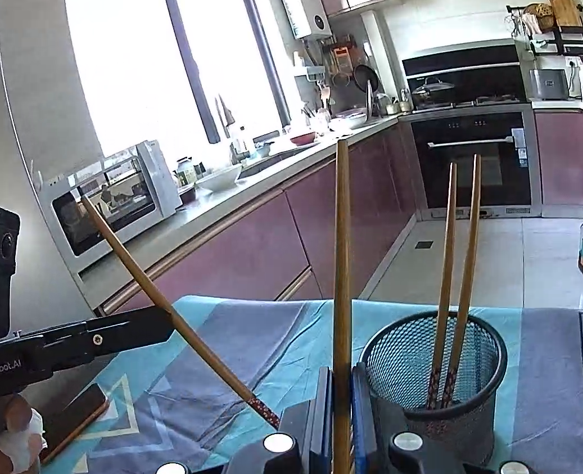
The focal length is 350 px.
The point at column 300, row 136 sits 6.2 ft from the camera.
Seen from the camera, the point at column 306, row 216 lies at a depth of 4.3 ft.
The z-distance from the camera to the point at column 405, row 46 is 8.0 ft.
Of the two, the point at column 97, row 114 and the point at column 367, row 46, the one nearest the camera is the point at column 97, row 114.
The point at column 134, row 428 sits 1.1 ft from the camera.
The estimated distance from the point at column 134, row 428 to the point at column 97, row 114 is 4.7 ft.
